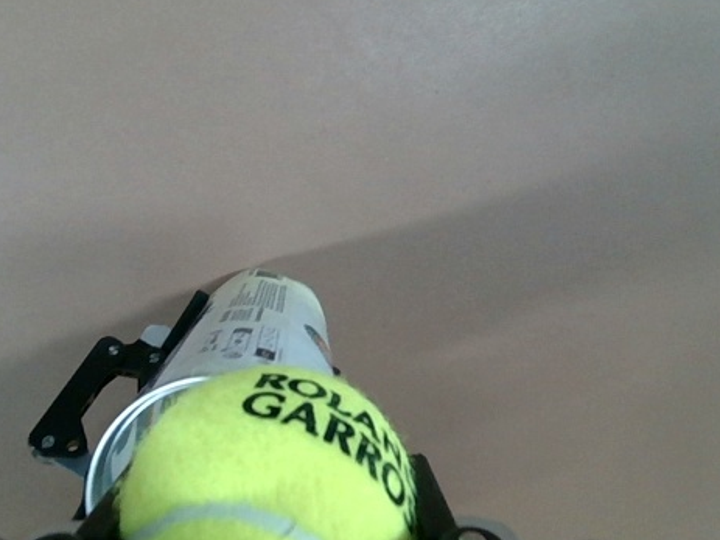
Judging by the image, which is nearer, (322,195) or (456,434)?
(322,195)

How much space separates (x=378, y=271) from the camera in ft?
1.22

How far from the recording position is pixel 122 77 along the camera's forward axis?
32.2cm

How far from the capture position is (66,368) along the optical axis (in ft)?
1.14

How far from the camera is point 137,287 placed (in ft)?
1.14

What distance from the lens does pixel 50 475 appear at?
1.175 ft

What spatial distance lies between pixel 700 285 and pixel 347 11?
0.29 m

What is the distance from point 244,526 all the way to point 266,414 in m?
0.02

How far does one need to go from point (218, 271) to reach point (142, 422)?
0.615 ft

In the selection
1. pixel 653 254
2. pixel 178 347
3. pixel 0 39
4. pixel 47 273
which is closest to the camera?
pixel 178 347

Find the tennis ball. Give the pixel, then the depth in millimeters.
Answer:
[268, 498], 109 millimeters

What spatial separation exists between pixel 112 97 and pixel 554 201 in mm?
269

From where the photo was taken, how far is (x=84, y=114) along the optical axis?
323mm

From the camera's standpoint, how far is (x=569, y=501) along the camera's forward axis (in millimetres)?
432

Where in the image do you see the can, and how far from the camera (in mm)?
[260,327], 230 mm

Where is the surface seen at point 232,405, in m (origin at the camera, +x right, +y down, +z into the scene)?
(-0.027, 0.028, 0.124)

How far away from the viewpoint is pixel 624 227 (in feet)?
1.29

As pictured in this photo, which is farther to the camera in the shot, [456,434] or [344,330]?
[456,434]

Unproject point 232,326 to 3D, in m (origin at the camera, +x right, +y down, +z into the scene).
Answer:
(-0.050, 0.022, 0.231)
